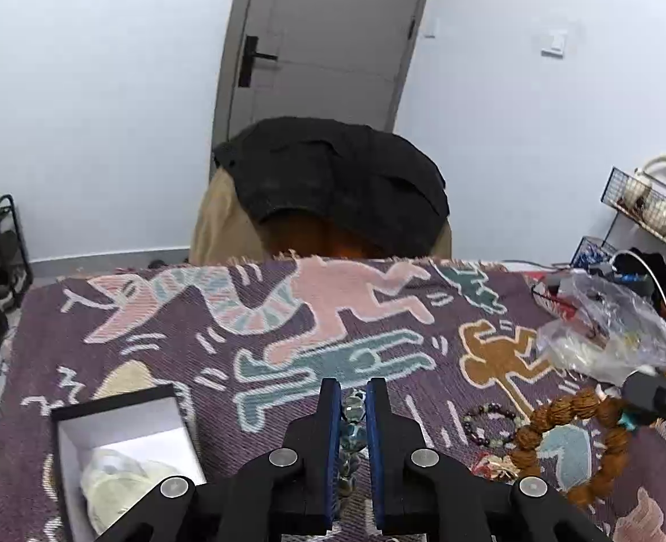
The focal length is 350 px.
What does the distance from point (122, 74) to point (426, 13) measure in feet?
4.666

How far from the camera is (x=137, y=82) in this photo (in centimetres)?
117.3

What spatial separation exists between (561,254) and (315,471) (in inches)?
43.08

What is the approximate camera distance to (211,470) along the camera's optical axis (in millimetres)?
232

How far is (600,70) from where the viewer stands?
68.0 centimetres

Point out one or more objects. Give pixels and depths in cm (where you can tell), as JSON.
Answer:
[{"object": "white wall", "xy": [61, 70]}, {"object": "box", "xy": [119, 444], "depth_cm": 22.4}, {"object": "door", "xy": [331, 13], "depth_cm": 128.9}, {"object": "grey bracelet", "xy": [351, 435]}]

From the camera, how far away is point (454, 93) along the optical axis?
129.5 cm

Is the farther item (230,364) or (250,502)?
(230,364)

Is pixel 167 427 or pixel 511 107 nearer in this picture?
pixel 167 427

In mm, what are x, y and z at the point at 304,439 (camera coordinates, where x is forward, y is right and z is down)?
(87, -8, 45)

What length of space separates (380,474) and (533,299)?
59.3 centimetres

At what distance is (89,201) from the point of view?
1354 mm

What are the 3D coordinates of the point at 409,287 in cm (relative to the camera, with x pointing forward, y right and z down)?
(50.2, 11.1, 2.4)

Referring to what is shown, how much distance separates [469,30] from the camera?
114.5cm

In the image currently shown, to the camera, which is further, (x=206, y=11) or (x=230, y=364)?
(x=206, y=11)

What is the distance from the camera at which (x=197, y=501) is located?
0.211ft

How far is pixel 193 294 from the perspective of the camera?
399 mm

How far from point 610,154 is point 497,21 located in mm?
715
